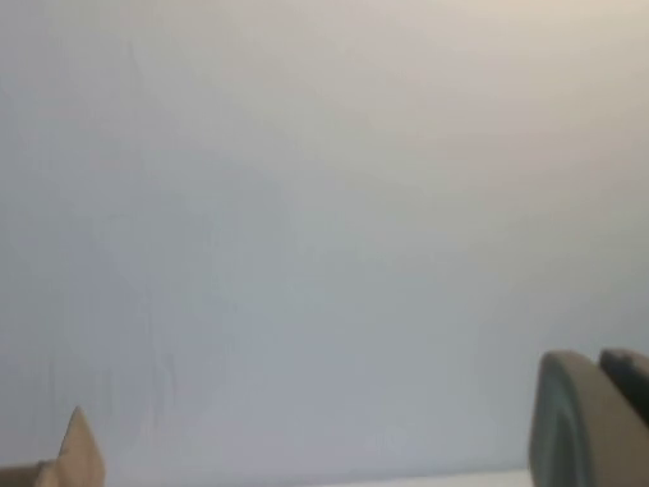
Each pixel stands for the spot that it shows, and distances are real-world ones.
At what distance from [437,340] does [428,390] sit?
55 mm

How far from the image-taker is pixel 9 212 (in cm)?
72.4

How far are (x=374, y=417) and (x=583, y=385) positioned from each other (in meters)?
0.721

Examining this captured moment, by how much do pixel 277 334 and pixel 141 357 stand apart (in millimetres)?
139

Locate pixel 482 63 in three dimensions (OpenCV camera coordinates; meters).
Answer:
(0.149, -0.170, 0.740)

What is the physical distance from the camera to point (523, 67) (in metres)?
0.745

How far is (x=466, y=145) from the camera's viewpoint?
2.482ft

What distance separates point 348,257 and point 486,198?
148mm

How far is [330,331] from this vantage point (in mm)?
782

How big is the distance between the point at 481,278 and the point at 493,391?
12.6 cm

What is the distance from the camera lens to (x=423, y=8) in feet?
2.378

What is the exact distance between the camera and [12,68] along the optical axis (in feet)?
2.292

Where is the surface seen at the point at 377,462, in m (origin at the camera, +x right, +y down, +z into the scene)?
(0.056, 0.232, 0.815)

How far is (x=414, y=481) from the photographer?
77.5 centimetres

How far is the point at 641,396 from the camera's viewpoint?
0.329 ft

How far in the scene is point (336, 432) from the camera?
0.804 meters

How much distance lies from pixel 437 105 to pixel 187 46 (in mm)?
242

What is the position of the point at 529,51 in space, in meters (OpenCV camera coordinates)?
(0.193, -0.181, 0.742)
